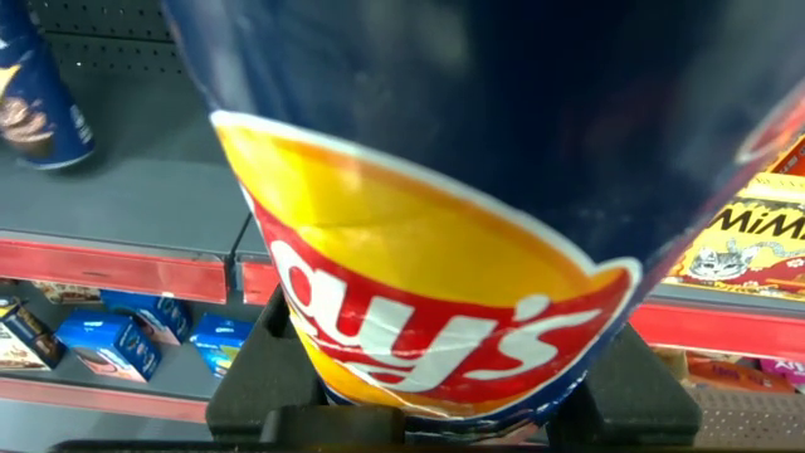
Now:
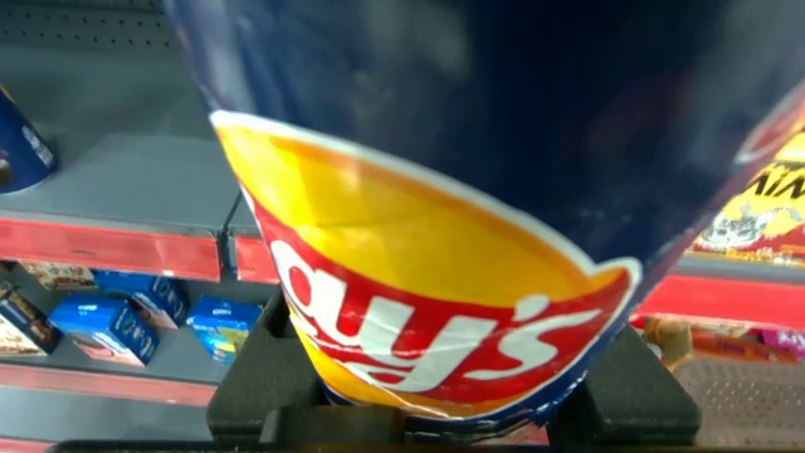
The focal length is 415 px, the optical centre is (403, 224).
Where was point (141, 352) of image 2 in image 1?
[143, 368]
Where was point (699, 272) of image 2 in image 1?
[689, 303]
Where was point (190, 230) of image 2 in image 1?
[197, 255]
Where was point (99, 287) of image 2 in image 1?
[105, 303]
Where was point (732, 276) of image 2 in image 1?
[721, 307]
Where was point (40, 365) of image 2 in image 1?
[44, 380]
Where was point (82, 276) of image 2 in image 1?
[88, 291]
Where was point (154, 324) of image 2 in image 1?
[157, 340]
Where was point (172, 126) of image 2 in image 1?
[183, 152]
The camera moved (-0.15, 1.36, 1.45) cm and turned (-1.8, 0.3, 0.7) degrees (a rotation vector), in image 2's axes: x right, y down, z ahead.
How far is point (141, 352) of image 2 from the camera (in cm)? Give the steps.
Same point in image 1: (143, 368)
Lens distortion: small
With the camera's turn undone = (143, 368) rotated by (1.8, -0.3, -0.7) degrees = (144, 357)
Shift in y = 357 - 352 = 5 px, too small to triangulate
Estimated depth ≈ 64.3 cm
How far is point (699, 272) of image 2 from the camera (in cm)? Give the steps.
Same point in image 1: (689, 303)
Lens distortion: small
With the camera's turn undone = (689, 303) rotated by (1.8, -0.3, -0.7) degrees = (685, 286)
Shift in x = 685 - 699 = -14 px
Pixels from centre = 685 - 403 = 282 px
Depth = (focal length × move right - pixels from centre × move ahead) / shift = (415 × (-0.15) - 282 × 1.45) / (-14) = (-62.25 - 408.9) / (-14) = -471.15 / (-14) = 33.7 cm
